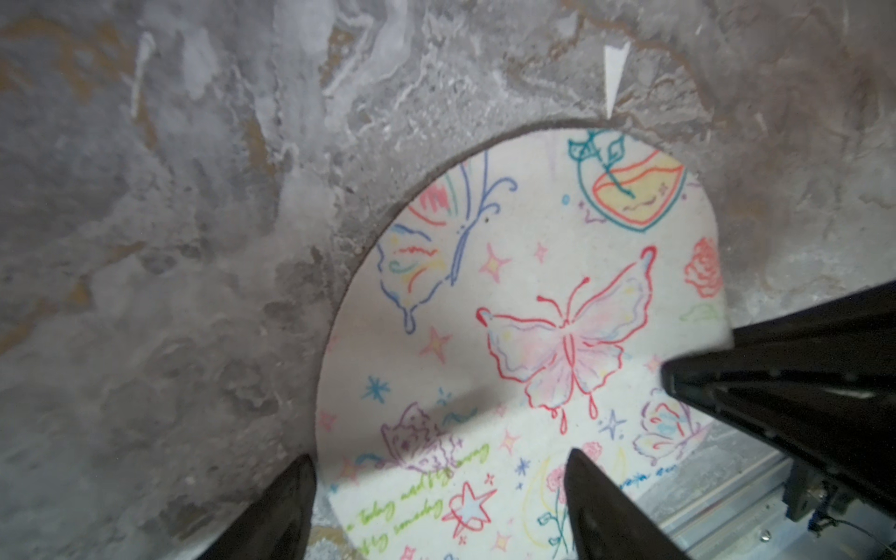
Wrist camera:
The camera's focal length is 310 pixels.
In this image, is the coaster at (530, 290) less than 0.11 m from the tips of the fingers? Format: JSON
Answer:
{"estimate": true}
